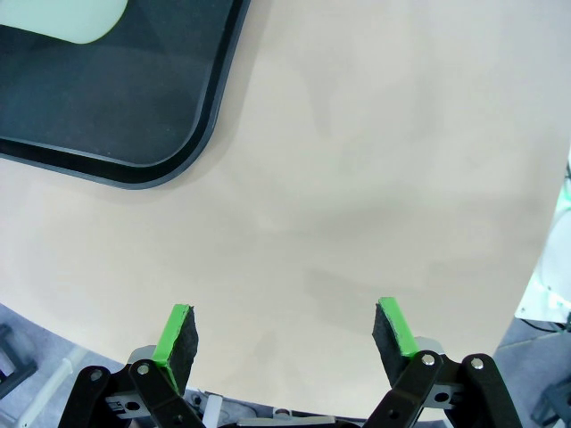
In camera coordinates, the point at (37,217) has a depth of 0.219 m.
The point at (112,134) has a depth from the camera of 0.204 m.
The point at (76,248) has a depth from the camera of 0.224 m.
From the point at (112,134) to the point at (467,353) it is 0.347 m.
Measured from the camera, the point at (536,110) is 0.201 m away.
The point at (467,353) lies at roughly 0.247 m from the camera.
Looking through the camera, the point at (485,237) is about 0.224 m away.
